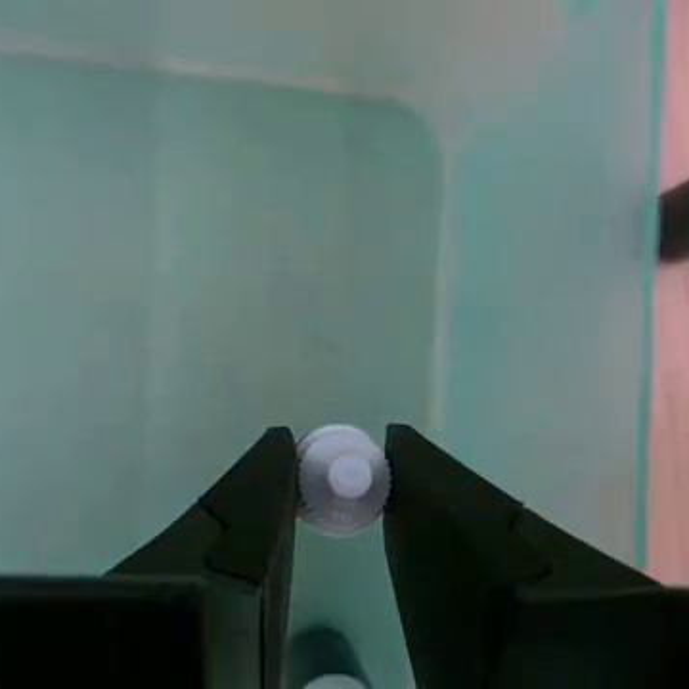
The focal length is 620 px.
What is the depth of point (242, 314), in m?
0.15
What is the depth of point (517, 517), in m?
0.07
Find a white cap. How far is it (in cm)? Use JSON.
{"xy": [345, 467], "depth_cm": 9.0}
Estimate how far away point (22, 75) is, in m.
0.15
